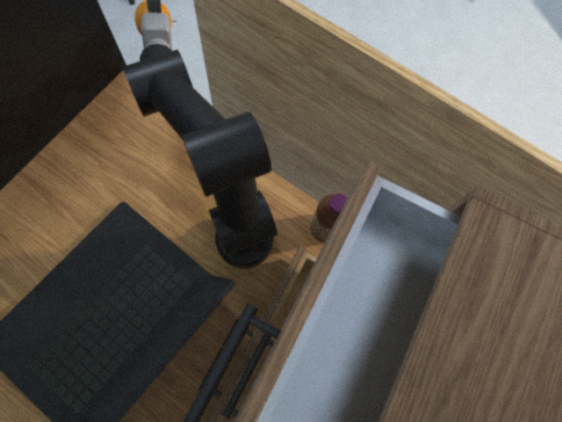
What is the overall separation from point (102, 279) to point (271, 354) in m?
0.525

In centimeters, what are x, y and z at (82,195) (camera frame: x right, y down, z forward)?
(-36.7, -2.9, 79.7)

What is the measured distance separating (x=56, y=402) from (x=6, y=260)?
0.260 meters

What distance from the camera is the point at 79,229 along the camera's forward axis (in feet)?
2.547

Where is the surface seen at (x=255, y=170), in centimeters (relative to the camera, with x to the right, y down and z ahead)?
(-3.0, -4.8, 50.3)

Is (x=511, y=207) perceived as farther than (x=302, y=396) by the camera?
No

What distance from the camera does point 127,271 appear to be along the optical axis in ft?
2.447

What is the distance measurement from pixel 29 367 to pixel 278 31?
0.761 metres

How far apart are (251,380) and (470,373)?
0.467m

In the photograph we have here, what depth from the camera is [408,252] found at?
41.4 centimetres

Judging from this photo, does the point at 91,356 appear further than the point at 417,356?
Yes

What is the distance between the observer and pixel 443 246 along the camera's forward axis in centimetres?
41.4

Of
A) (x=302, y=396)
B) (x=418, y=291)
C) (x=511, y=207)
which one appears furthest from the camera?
(x=418, y=291)

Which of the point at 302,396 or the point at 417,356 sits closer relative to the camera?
the point at 417,356

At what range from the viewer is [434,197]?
3.369 feet

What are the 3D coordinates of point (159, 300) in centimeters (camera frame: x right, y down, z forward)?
(-20.8, 15.2, 73.3)

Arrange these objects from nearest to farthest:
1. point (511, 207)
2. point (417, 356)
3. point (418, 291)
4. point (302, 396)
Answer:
1. point (417, 356)
2. point (511, 207)
3. point (302, 396)
4. point (418, 291)

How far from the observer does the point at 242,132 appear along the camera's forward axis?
0.487m

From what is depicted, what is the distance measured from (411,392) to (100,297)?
0.588 metres

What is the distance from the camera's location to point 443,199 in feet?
3.313

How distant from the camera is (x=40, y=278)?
0.746m

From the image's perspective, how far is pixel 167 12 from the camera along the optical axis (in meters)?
0.799

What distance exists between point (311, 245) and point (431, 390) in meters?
0.501
